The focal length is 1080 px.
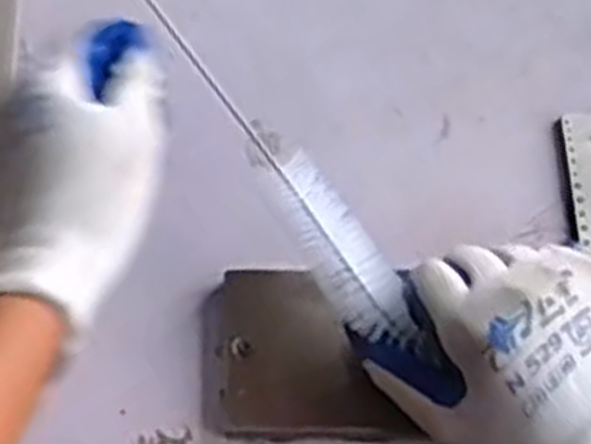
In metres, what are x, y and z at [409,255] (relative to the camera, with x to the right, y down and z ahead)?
(0.058, 0.017, 0.554)

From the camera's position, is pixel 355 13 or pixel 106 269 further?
pixel 355 13

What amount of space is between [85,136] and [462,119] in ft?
0.726

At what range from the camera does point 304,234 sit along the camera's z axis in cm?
50.1

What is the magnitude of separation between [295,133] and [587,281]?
186mm

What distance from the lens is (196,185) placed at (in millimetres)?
541

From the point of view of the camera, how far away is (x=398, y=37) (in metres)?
0.609

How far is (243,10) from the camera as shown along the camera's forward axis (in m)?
0.607

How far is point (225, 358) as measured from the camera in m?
0.521

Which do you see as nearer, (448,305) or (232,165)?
(448,305)

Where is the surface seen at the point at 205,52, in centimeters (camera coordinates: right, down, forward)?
(-5.0, -9.4, 59.4)

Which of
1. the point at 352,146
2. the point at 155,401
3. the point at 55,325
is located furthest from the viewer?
the point at 352,146

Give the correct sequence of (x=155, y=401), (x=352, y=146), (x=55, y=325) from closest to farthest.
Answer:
(x=55, y=325), (x=155, y=401), (x=352, y=146)

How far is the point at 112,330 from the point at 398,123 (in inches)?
7.40

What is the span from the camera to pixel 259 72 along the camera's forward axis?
59.3 cm

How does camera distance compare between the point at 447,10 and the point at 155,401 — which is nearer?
the point at 155,401

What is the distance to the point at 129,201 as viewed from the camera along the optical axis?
0.457 meters

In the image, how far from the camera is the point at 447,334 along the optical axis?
452 mm

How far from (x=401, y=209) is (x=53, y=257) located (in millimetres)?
204

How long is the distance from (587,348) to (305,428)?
5.31 inches

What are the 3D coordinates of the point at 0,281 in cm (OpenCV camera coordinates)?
(-11.4, 2.3, 41.6)

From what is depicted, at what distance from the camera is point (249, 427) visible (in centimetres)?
51.1

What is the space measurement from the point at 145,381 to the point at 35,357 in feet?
0.356
